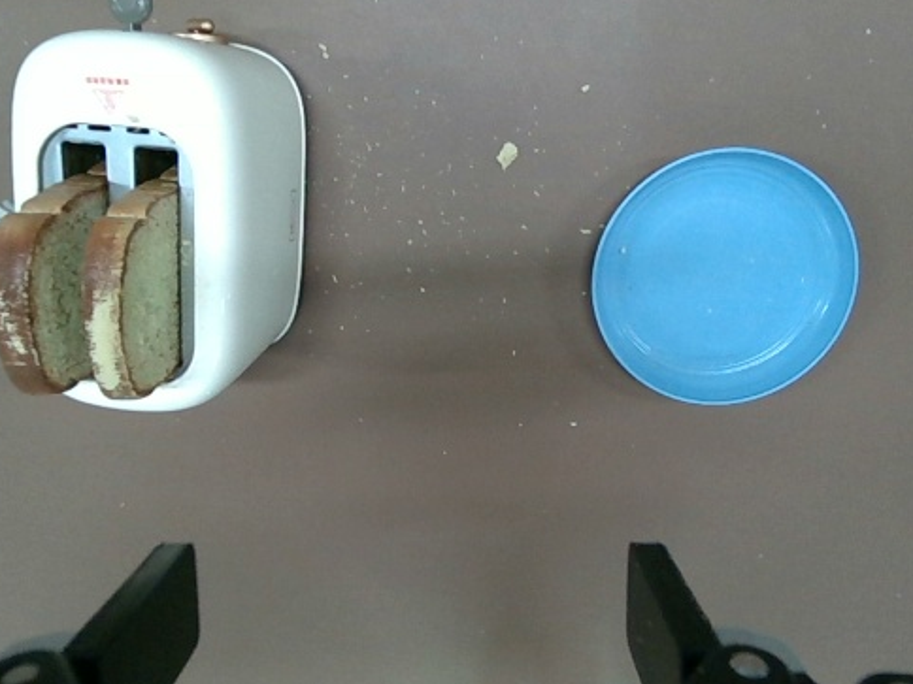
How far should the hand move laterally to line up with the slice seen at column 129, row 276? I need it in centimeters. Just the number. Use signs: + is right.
-15.1
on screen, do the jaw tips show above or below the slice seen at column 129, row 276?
Below.
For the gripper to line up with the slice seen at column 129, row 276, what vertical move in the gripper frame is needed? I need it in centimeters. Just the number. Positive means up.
+4.9
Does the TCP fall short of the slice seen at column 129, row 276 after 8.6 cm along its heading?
Yes.
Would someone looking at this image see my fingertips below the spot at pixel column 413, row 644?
No.
